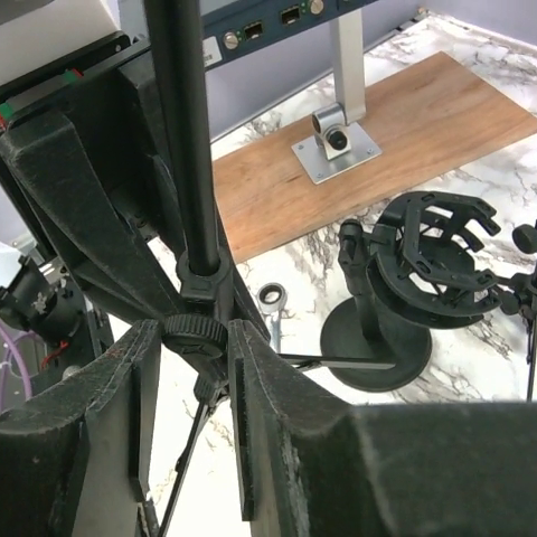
1. How much further along its pointing direction must the tool tip go to reach the level of the round-base stand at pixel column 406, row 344? Roughly is fine. Say it as you would aloud.
fourteen centimetres
2. For alignment with the round-base stand, is a rightward move of the end effector required?
yes
